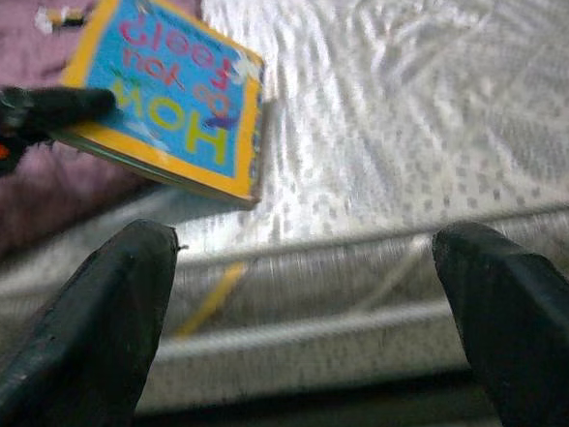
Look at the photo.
### Determine whether the spot at pixel column 125, row 182 or the spot at pixel column 151, row 281 is closer to the camera. Use a full sentence.
Comparing the spot at pixel column 125, row 182 with the spot at pixel column 151, row 281, the nearer to the camera is the spot at pixel column 151, row 281.

### Distance of the book at column 166, row 107 from the lens? Roughly is fine. Use a full sentence.
The photo places the book at column 166, row 107 at a depth of 13 inches.

### What depth does the camera see the spot at pixel column 342, row 282 at? Roughly is fine. Use a full sentence.
The distance between the lens and the spot at pixel column 342, row 282 is 12 inches.

### From the camera's point of view, which is nearer: the spot at pixel column 552, row 175 or the spot at pixel column 554, row 2? Use a full sentence.
Of the spot at pixel column 552, row 175 and the spot at pixel column 554, row 2, the lower depth value goes to the spot at pixel column 552, row 175.

### What's the camera depth reading for the spot at pixel column 16, row 313? Roughly is fine. Use a full sentence.
Measured from the camera, the spot at pixel column 16, row 313 is 12 inches away.

### From this vantage point, how far off is the spot at pixel column 187, row 157? Roughly is fine. Use a full sentence.
In camera coordinates, the spot at pixel column 187, row 157 has a depth of 12 inches.

